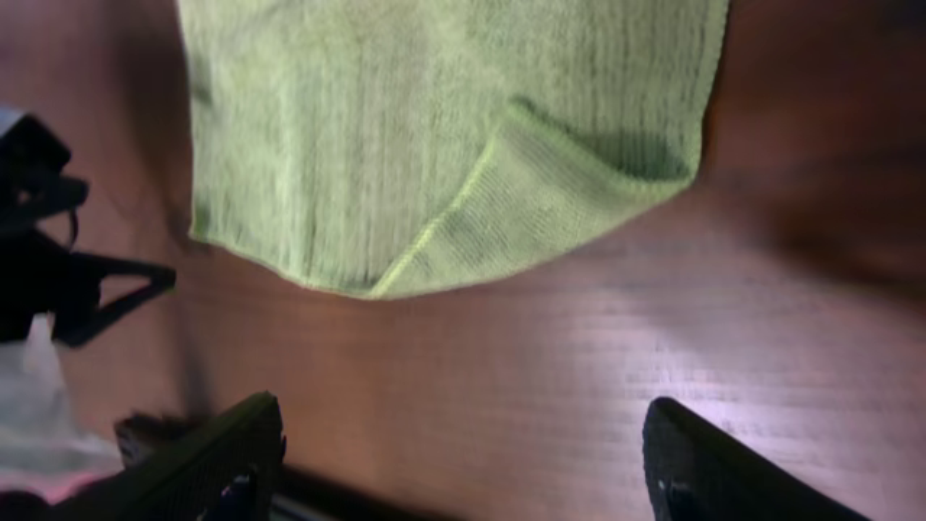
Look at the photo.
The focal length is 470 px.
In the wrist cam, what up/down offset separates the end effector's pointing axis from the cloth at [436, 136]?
Up 38 millimeters
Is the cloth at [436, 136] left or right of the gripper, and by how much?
Left 9 millimeters
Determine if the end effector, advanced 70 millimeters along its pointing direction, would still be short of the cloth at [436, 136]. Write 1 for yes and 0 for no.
1
